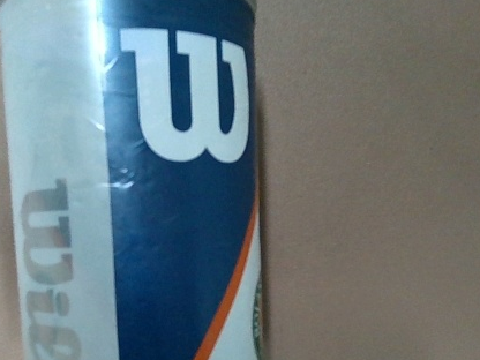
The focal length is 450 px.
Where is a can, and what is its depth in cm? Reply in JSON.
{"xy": [139, 234], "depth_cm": 10.3}
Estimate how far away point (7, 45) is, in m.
0.114
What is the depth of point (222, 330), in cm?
11.1
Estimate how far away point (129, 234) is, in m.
0.103
